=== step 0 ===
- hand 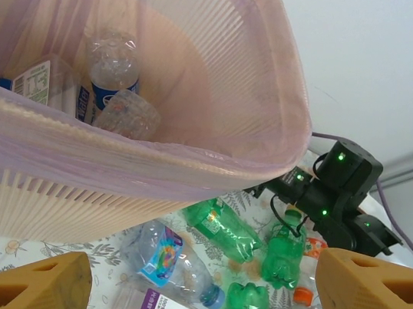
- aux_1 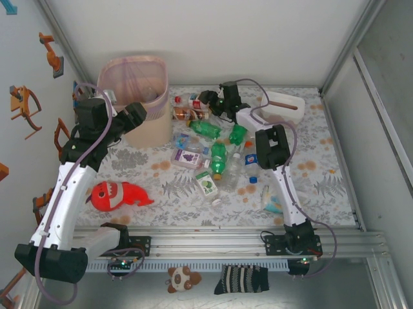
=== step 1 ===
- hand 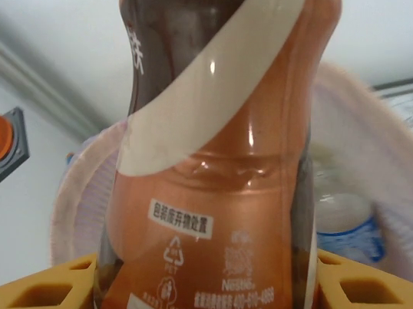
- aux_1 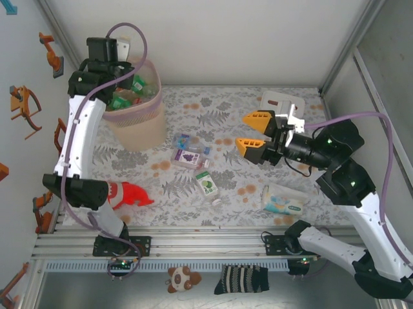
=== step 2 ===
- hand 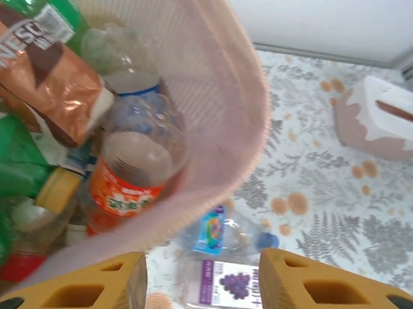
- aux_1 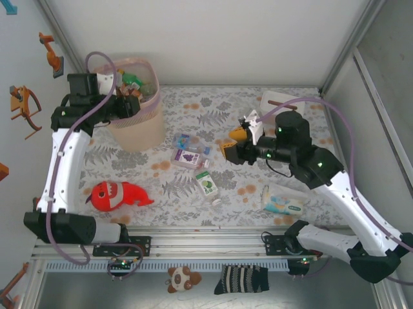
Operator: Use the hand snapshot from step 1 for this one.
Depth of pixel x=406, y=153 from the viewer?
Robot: ~182 millimeters
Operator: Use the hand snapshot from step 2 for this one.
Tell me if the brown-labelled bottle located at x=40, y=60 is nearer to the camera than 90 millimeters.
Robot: No
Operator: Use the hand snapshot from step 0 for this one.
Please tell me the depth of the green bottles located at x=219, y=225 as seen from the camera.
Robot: ~444 millimeters
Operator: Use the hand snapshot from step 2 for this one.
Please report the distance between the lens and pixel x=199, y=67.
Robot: ~226 millimeters
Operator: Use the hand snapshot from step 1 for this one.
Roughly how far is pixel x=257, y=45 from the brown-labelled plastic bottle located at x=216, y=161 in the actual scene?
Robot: ~24 millimeters
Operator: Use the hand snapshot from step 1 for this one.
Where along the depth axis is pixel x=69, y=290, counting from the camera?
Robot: ~68 millimeters
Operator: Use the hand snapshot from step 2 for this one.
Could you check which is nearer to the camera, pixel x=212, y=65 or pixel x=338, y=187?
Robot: Pixel x=212, y=65
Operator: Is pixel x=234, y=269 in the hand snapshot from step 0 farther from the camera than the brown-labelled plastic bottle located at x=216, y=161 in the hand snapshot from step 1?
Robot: Yes
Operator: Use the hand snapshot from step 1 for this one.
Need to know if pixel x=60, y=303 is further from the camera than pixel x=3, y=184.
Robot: No
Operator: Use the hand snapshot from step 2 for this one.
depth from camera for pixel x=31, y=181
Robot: ~199 millimeters
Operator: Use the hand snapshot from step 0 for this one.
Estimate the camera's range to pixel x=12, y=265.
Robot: ~319 millimeters
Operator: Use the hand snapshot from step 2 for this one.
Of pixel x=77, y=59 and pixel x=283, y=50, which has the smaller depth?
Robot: Pixel x=77, y=59
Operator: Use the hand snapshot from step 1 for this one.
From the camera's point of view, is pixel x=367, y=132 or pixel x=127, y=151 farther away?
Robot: Pixel x=367, y=132
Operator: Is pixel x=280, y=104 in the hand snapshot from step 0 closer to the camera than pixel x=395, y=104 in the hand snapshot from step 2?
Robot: Yes
